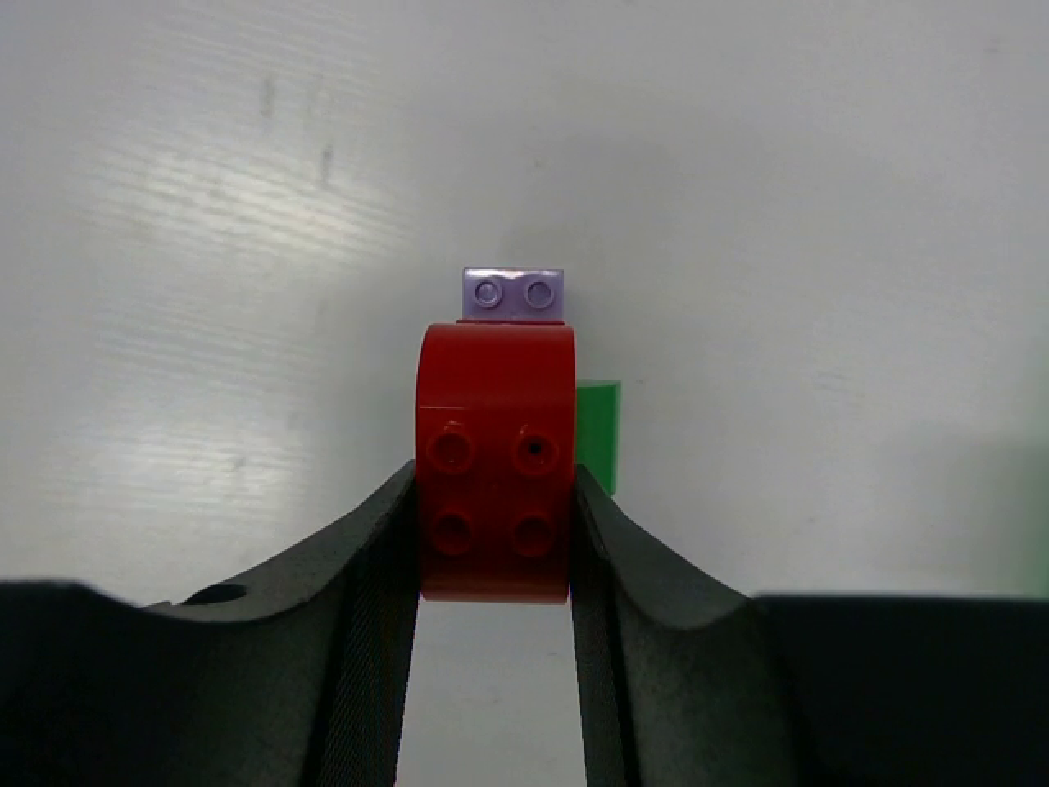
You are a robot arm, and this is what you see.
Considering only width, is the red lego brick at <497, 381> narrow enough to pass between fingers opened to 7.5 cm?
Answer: yes
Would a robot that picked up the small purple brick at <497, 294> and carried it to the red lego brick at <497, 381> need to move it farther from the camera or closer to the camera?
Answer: closer
